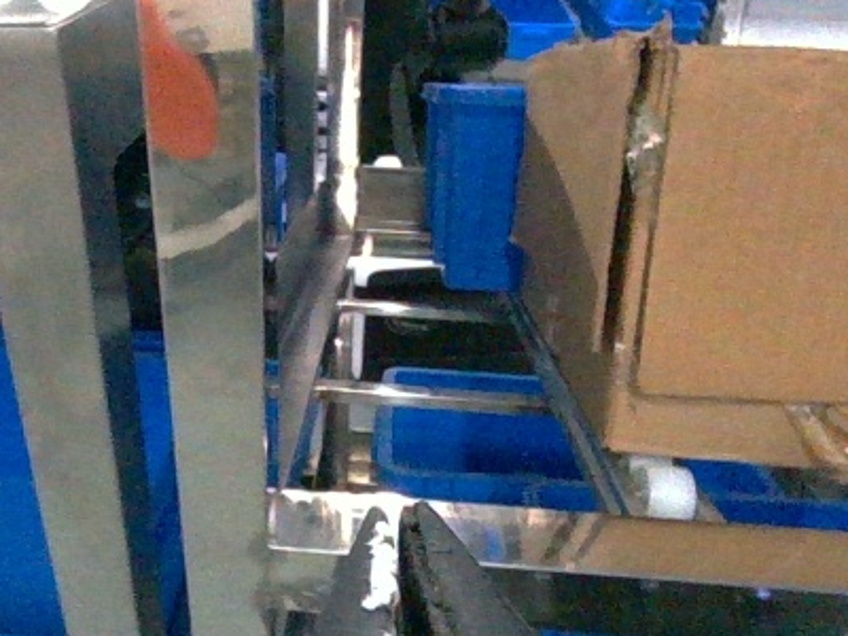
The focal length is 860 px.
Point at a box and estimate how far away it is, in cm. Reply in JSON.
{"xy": [747, 230], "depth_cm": 37.0}
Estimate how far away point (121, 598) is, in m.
0.41
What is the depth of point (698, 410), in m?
0.41
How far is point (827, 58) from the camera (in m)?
0.35
